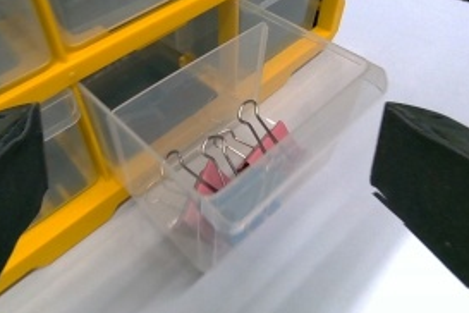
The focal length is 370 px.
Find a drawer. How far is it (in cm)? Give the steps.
Pixel: (188, 107)
Edge pixels: (131, 191), (314, 36)
Size in pixels = sqrt((314 - 131)**2 + (191 - 36)**2) = 240 px
Real size ~ 13.5 cm
Depth = focal length * real size / size in pixels = 370 * 13.5 / 240 = 20.8 cm
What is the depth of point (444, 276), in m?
0.213
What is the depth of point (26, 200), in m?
0.084
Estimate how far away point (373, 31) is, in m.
0.385
